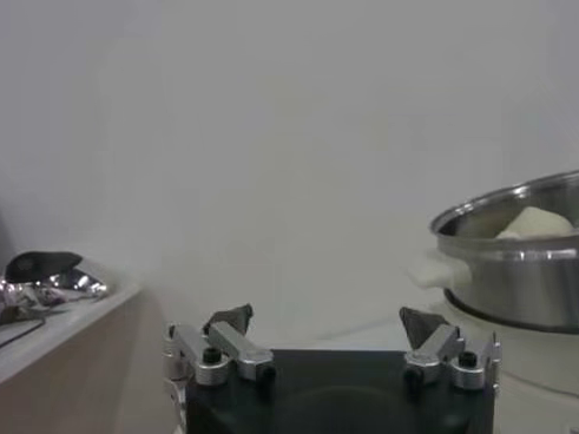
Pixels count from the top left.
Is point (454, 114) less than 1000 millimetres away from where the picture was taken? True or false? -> True
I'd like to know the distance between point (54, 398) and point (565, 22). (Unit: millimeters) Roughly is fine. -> 1192 millimetres
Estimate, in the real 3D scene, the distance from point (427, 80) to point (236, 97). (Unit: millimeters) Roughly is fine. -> 336 millimetres
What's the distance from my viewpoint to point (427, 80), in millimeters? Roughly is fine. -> 659 millimetres
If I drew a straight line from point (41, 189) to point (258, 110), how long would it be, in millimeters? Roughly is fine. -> 438 millimetres
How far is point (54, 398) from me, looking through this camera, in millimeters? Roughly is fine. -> 817 millimetres
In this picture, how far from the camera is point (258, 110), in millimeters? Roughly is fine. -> 694 millimetres
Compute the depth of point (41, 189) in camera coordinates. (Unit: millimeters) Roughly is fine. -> 755 millimetres
